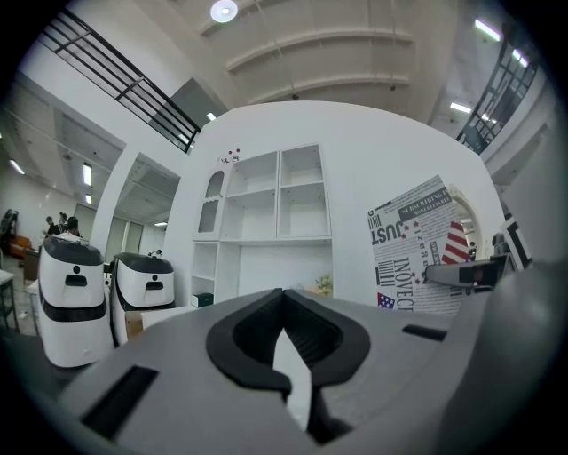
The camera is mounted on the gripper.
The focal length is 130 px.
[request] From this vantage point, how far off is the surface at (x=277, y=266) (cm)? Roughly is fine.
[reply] 92
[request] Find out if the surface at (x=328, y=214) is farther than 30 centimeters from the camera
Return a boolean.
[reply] True
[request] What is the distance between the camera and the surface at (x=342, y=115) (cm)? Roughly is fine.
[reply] 116
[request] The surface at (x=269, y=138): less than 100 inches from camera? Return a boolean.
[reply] True
